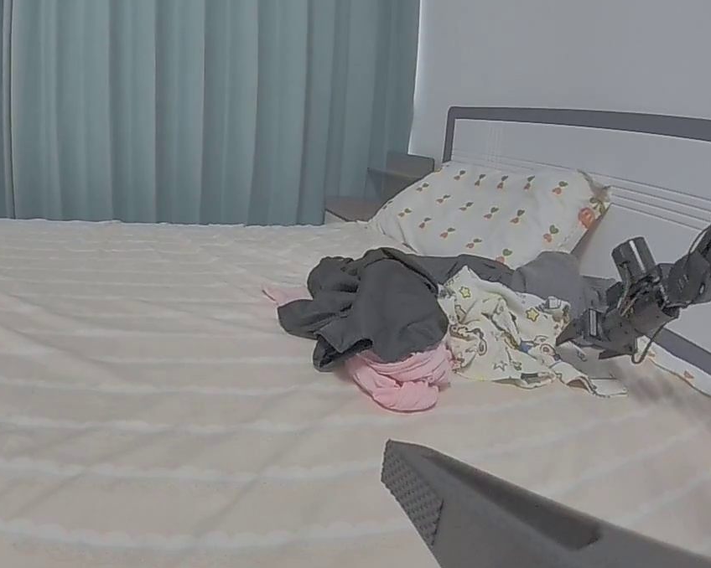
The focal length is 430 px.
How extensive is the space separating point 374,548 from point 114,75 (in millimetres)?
1629

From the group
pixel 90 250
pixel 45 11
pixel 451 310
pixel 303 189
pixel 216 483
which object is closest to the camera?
pixel 216 483

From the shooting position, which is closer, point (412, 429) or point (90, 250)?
point (412, 429)

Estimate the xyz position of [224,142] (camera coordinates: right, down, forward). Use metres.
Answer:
(-0.486, -0.550, 1.586)

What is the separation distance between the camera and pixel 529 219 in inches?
43.68

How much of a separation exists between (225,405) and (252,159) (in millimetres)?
1304

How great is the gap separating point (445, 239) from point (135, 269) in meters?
0.811

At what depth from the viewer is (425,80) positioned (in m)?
1.798

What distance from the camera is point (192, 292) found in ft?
2.735

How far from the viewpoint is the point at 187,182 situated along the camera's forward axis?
5.149 feet

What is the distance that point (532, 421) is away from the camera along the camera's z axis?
2.028ft

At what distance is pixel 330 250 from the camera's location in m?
1.222

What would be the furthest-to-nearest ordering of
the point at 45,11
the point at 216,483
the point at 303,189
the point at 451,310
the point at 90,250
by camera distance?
the point at 303,189 > the point at 45,11 > the point at 90,250 > the point at 451,310 > the point at 216,483

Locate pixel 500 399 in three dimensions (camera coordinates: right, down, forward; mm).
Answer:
(217, 166, 663)

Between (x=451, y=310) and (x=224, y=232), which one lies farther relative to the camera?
(x=224, y=232)

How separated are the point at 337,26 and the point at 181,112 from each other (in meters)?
0.761

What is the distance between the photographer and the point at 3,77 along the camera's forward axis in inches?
43.59

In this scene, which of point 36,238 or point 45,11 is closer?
point 36,238

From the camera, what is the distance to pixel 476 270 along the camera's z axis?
3.434 ft

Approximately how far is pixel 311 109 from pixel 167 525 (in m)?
1.675

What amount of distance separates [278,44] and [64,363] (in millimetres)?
1486

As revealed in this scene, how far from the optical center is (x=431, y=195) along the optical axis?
4.660 feet

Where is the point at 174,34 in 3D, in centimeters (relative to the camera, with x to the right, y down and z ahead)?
(-60.9, -93.3, 135.5)
